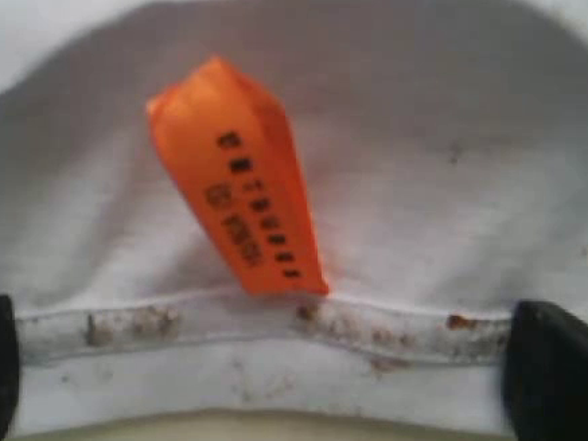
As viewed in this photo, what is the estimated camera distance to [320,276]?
110 millimetres

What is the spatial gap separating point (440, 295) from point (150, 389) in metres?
0.054

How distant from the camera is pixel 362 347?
11.9 centimetres

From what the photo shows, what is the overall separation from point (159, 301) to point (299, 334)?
0.084 feet

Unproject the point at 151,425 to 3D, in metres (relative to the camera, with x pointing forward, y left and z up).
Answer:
(0.125, 0.026, -0.038)

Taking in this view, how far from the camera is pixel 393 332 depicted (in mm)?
118

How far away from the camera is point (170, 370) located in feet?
0.394

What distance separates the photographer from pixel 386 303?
119 millimetres

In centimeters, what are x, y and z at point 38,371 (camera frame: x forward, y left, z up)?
(12.0, 4.6, -2.7)

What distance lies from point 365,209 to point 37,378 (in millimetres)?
65

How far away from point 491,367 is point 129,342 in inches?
2.56

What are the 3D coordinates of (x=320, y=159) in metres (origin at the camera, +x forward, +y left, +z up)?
(0.109, -0.004, 0.010)

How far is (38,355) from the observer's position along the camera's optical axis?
116 mm

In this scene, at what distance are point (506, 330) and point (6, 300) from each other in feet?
0.286

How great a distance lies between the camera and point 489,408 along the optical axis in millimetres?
124

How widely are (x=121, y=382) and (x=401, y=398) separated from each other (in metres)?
0.050

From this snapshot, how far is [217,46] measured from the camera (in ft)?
0.316

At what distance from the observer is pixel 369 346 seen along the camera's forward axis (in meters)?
0.119
